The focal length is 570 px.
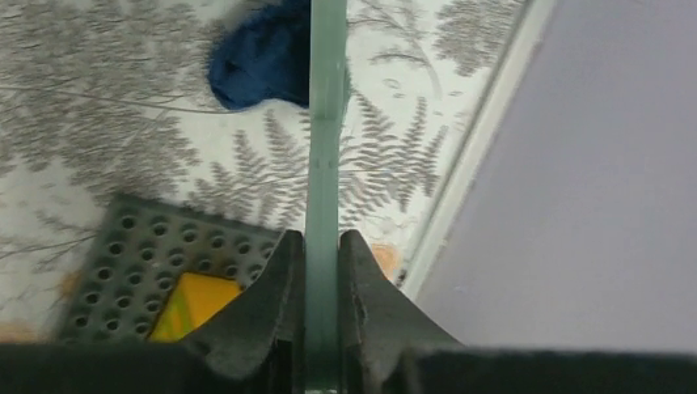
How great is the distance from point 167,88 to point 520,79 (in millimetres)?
214

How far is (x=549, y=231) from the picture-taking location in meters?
0.376

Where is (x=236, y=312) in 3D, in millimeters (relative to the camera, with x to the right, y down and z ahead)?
(-18, 18, 91)

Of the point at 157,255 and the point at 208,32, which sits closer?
the point at 208,32

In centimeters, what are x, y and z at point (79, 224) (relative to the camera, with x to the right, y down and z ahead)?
(-13.2, 1.3, 27.1)

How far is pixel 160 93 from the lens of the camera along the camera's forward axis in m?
0.252

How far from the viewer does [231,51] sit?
250 mm

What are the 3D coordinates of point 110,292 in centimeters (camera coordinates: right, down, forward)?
(-12.4, 5.0, 29.1)

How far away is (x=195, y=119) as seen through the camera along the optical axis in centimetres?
26.7

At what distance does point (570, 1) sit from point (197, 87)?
0.224m

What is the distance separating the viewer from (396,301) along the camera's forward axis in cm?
9.6

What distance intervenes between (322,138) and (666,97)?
26.0 centimetres

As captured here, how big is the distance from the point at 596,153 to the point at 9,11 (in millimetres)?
316

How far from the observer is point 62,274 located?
11.12 inches

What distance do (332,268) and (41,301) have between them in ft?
0.770

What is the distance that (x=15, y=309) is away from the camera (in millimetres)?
282

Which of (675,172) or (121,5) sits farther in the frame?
(675,172)

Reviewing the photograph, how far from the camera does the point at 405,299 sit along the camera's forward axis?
3.85 inches

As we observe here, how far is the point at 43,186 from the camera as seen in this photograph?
0.831 feet

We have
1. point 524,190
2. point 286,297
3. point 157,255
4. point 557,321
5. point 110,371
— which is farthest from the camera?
point 524,190

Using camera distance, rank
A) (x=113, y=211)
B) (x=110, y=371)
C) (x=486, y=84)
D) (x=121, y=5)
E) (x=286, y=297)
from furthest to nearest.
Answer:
1. (x=486, y=84)
2. (x=113, y=211)
3. (x=121, y=5)
4. (x=286, y=297)
5. (x=110, y=371)

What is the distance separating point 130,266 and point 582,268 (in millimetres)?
264

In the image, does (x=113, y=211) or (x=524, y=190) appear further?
(x=524, y=190)
